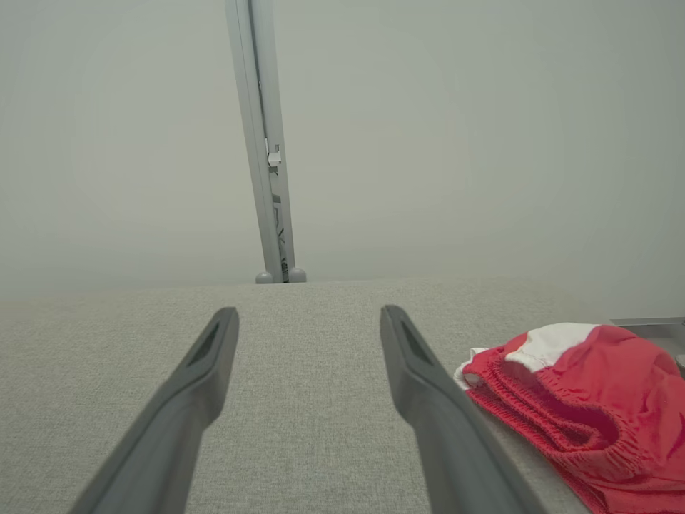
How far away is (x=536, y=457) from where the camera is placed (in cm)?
23.0

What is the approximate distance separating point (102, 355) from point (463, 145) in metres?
0.663

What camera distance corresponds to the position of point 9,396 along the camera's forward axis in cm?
26.4

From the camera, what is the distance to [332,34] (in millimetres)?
606

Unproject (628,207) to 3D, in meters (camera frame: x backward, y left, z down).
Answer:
(-0.760, -0.566, -0.097)

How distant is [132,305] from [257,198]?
1.158ft

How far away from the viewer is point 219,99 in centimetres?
62.6

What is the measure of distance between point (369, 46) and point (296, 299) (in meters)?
0.454

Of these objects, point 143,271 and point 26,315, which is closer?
point 26,315

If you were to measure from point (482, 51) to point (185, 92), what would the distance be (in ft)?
1.670

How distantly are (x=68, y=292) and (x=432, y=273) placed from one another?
0.845 m

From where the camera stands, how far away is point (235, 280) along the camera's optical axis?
77.8 centimetres

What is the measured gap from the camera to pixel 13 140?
61.8 cm

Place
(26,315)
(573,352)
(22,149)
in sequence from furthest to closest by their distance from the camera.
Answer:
(22,149) → (26,315) → (573,352)

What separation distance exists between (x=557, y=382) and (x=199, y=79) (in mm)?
665

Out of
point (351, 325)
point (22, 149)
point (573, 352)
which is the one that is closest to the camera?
point (573, 352)

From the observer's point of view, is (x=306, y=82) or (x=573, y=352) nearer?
(x=573, y=352)

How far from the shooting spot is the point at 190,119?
25.00 inches

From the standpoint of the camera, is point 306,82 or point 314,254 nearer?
point 306,82

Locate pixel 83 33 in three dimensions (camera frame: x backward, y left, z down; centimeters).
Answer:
(-56.2, 43.3, -37.7)

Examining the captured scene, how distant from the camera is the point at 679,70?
65.7cm

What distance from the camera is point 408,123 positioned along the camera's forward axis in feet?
2.203

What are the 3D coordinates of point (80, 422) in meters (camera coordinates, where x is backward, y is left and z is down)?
(-0.242, 0.203, 0.128)
